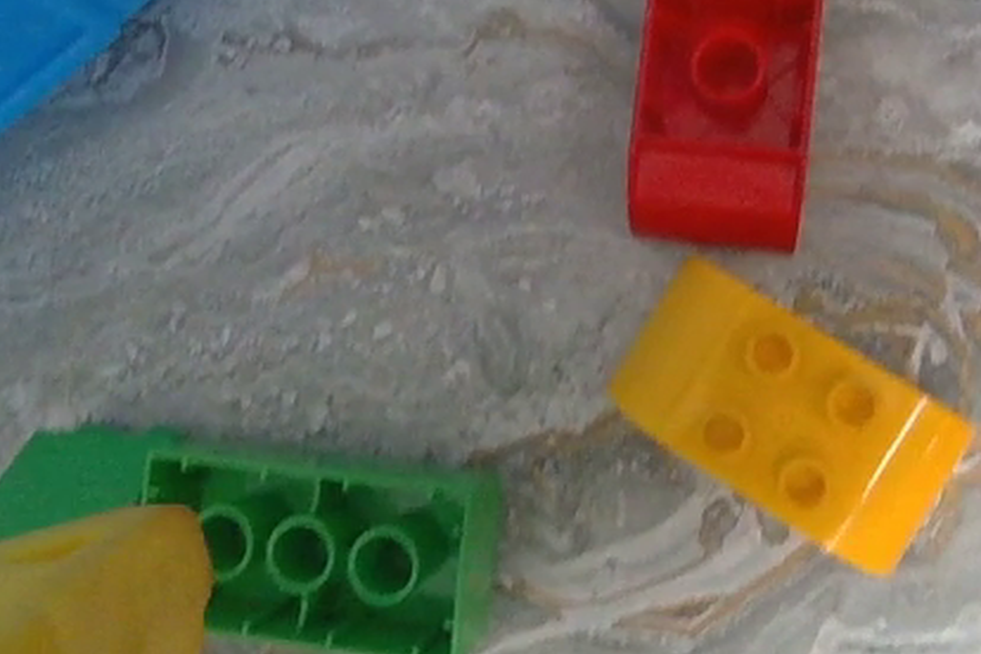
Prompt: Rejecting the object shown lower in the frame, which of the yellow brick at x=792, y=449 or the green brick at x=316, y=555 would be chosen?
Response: the yellow brick

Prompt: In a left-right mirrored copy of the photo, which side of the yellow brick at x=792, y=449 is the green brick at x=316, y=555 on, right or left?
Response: right

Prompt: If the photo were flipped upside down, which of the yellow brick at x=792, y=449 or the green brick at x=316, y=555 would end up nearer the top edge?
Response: the green brick

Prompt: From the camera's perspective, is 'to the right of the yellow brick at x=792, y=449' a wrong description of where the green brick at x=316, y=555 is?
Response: yes

